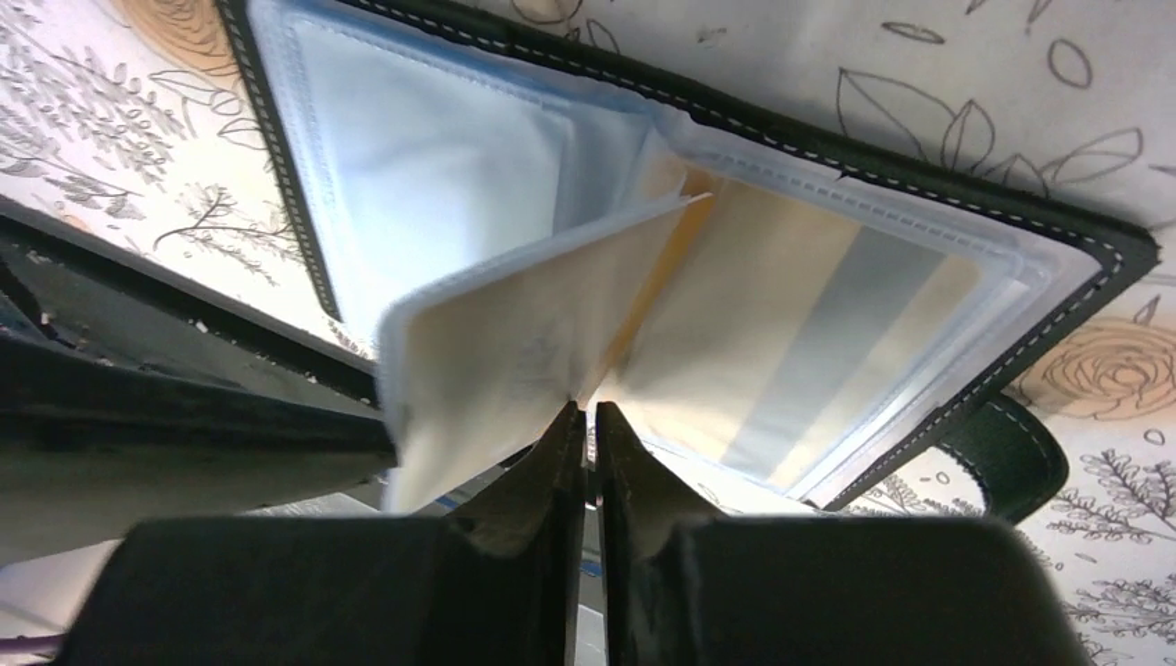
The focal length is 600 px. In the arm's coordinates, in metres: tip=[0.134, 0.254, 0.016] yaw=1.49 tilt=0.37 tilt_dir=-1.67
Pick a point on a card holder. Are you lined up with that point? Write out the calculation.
Card holder: pixel (879, 280)
Spot straight below the gripper: (598, 397)
Error right in the image ≈ 0.050 m
Error up in the image ≈ 0.054 m
Image right, in the arm's axes = (cos(yaw), sin(yaw)) = (cos(1.49), sin(1.49)) = (0.081, 0.997)
Image up, in the arm's axes = (-sin(yaw), cos(yaw)) = (-0.997, 0.081)
Move = error right × image right + error up × image up = 0.050 × (0.081, 0.997) + 0.054 × (-0.997, 0.081) = (-0.050, 0.054) m
Goal = tip + move = (0.134, 0.254) + (-0.050, 0.054) = (0.084, 0.308) m
Length of the move = √((-0.050)² + 0.054²) = 0.074 m
Lined up (within 0.02 m)? 0.074 ≥ 0.02, so no
